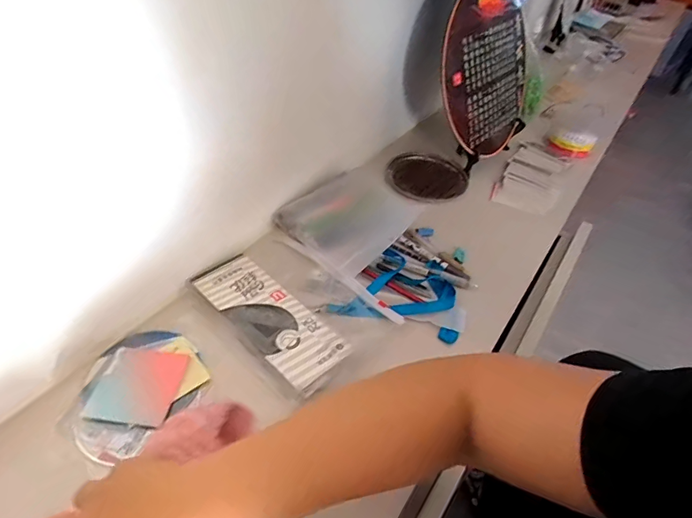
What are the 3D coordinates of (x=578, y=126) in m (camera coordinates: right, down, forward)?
(0.476, -0.272, 0.870)

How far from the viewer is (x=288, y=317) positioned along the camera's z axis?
0.502m

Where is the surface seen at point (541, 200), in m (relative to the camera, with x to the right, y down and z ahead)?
(0.328, -0.097, 0.713)

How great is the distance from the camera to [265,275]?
544mm

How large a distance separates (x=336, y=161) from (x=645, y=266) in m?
0.935

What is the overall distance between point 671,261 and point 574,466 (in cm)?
113.7

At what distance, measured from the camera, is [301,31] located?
0.612 meters

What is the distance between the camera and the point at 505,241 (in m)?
0.721

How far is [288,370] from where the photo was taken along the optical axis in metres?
0.445

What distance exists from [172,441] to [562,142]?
0.771 meters

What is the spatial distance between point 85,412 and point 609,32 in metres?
1.155

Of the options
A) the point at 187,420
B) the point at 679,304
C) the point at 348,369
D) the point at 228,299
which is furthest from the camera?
the point at 679,304

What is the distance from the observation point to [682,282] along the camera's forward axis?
1101 millimetres

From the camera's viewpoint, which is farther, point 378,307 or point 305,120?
point 305,120

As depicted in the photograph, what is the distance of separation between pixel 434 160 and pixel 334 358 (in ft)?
1.547

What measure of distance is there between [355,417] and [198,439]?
0.124m

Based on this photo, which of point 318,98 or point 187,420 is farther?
point 318,98

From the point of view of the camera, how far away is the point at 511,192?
720mm

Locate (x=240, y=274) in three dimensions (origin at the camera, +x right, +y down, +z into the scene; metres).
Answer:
(-0.135, 0.020, 0.548)

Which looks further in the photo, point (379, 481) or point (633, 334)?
point (633, 334)

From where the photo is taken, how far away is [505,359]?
0.321 m

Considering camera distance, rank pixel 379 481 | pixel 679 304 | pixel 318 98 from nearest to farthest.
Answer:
1. pixel 379 481
2. pixel 318 98
3. pixel 679 304

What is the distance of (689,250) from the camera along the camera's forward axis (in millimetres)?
1142
